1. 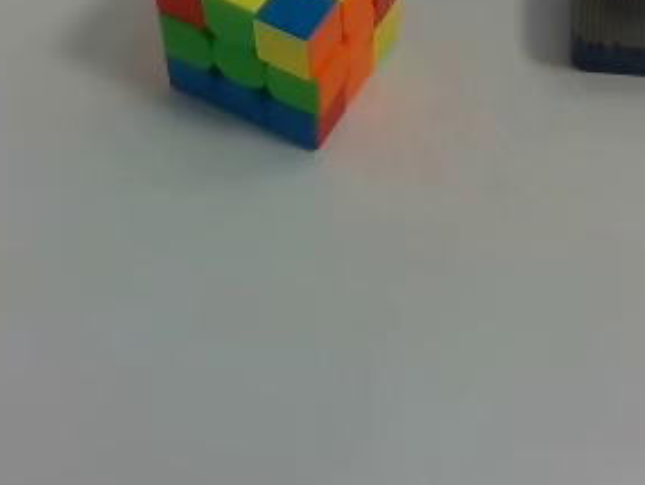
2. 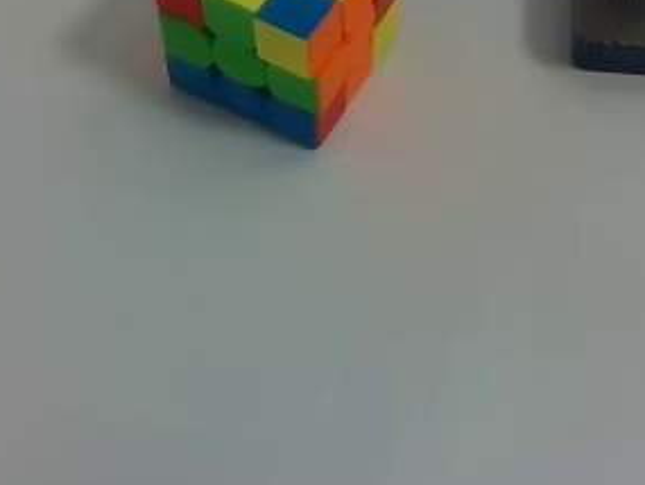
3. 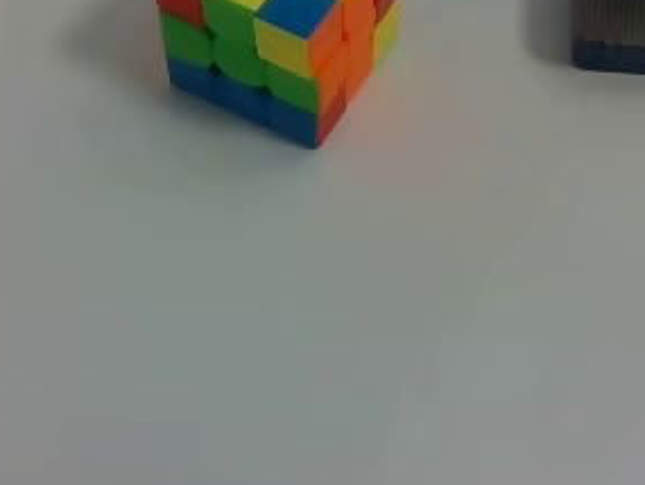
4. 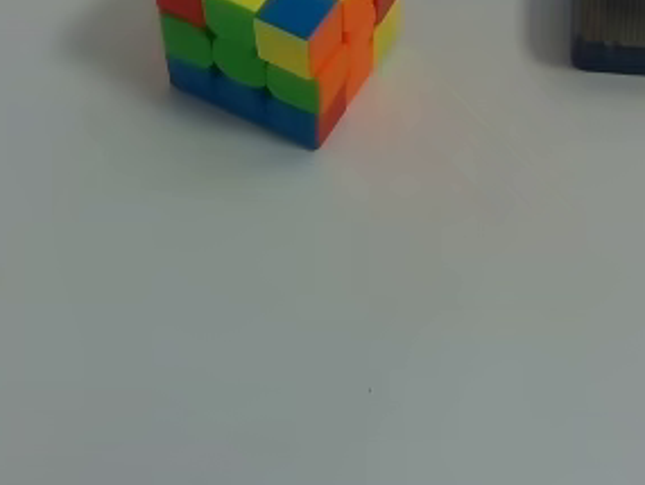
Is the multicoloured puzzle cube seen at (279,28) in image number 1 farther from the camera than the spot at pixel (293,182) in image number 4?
no

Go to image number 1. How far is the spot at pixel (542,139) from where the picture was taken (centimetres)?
34.4 cm

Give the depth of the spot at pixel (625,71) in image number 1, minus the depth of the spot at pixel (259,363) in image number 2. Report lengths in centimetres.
5.6 cm

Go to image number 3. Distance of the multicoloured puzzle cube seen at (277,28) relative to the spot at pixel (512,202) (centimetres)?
6.4 cm

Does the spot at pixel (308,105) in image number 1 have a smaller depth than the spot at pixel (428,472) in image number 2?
no

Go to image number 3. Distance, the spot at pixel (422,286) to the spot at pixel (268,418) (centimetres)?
4.3 cm

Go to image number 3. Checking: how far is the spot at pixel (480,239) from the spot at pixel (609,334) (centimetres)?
3.3 cm

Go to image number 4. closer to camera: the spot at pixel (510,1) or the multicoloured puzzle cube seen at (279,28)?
the multicoloured puzzle cube seen at (279,28)

